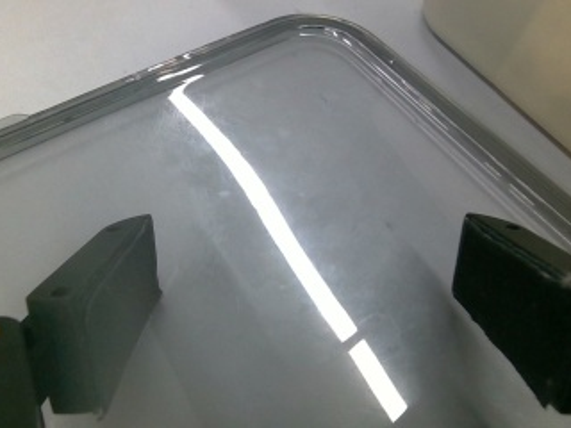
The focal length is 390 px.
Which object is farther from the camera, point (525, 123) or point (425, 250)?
point (525, 123)

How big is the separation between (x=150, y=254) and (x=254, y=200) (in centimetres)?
4.2

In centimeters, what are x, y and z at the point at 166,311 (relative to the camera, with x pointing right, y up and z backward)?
(-3.1, -2.5, -10.0)

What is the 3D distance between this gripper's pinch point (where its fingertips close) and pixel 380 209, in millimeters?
26

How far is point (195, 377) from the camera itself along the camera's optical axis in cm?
9.3

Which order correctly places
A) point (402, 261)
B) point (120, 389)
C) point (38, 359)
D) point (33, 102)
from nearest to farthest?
1. point (38, 359)
2. point (120, 389)
3. point (402, 261)
4. point (33, 102)

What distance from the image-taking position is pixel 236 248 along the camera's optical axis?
0.110 metres

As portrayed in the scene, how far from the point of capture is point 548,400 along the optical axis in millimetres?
68

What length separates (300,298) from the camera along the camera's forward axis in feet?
0.341

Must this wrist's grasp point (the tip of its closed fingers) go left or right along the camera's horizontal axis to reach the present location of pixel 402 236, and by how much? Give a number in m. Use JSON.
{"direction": "right", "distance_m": 0.029}

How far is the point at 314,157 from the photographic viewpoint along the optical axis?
127 millimetres

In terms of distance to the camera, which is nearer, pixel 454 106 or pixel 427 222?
pixel 427 222

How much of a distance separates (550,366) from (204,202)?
0.090 meters

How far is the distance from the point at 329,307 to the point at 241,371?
0.028 metres

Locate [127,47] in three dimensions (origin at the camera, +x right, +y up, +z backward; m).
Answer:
(-0.062, 0.066, -0.149)

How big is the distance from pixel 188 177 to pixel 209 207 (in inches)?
0.52

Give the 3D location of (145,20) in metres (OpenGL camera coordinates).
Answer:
(-0.058, 0.080, -0.158)

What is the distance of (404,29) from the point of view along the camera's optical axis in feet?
0.532

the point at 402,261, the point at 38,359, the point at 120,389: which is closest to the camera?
the point at 38,359

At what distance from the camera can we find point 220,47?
0.492ft

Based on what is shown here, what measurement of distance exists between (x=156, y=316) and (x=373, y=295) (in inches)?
2.28

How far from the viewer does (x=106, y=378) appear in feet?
0.199

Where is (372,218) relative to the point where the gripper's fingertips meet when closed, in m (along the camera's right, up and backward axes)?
(0.021, 0.005, -0.004)

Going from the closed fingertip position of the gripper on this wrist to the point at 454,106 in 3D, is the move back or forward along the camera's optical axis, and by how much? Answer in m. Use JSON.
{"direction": "forward", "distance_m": 0.028}

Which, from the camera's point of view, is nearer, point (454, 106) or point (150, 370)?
point (150, 370)

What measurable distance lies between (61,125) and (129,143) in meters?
0.025

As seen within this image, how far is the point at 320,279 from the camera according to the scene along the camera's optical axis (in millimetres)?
107
